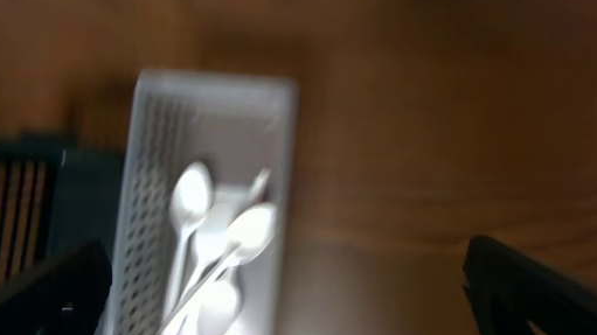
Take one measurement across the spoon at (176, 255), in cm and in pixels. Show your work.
Real size ≈ 15.2 cm
Edges: (163, 309), (200, 162)
Size in pixels = sqrt((200 - 163)^2 + (309 - 162)^2) = 152 px
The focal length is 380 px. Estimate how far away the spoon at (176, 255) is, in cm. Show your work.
Depth = focal length * real size / size in pixels = 380 * 15.2 / 152 = 38.0 cm
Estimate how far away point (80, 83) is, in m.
0.412
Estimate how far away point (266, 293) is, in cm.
36.8
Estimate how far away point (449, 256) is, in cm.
35.2
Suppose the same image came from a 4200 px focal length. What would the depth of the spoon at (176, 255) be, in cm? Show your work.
Depth = focal length * real size / size in pixels = 4200 * 15.2 / 152 = 420.0 cm
